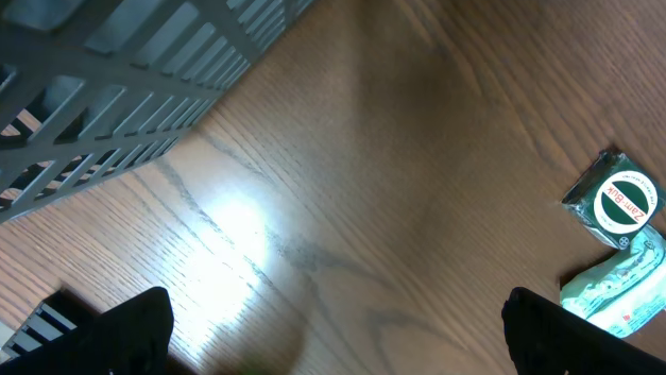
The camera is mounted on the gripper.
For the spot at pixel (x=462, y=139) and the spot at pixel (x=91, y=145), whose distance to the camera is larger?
spot at pixel (x=462, y=139)

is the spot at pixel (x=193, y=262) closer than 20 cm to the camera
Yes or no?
No

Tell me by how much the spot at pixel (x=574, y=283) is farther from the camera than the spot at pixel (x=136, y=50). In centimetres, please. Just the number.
19.9

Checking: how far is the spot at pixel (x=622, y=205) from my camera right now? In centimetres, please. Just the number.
29.5

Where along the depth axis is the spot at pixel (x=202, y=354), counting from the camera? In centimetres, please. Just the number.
32.6

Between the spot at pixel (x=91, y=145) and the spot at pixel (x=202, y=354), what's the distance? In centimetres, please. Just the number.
25.2

